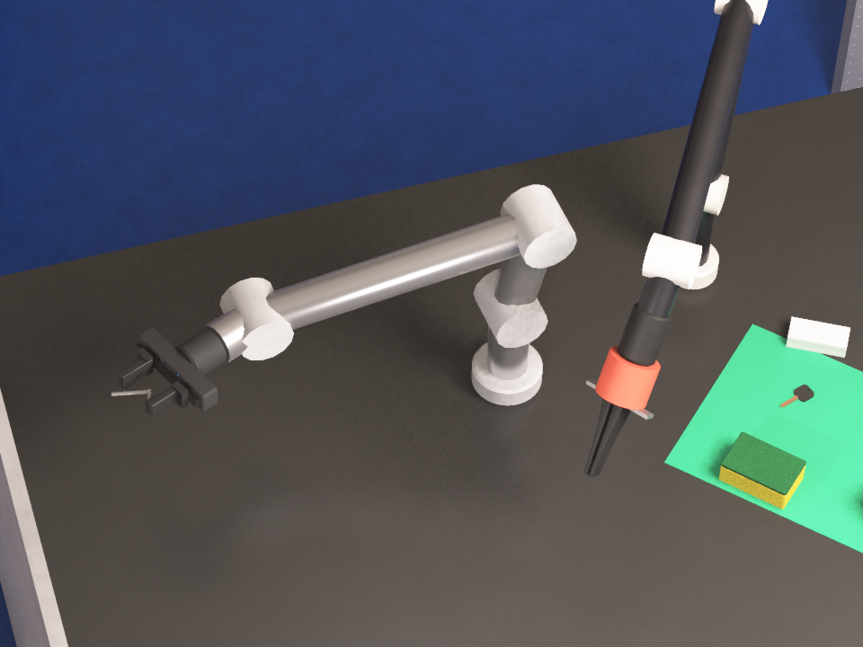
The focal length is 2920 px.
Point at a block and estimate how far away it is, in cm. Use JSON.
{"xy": [818, 337], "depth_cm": 413.0}
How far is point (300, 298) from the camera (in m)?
3.868
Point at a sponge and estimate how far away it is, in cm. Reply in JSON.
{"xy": [762, 470], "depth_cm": 396.6}
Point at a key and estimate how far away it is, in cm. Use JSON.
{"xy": [800, 394], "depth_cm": 409.1}
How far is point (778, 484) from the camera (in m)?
3.951
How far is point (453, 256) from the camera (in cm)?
384.8
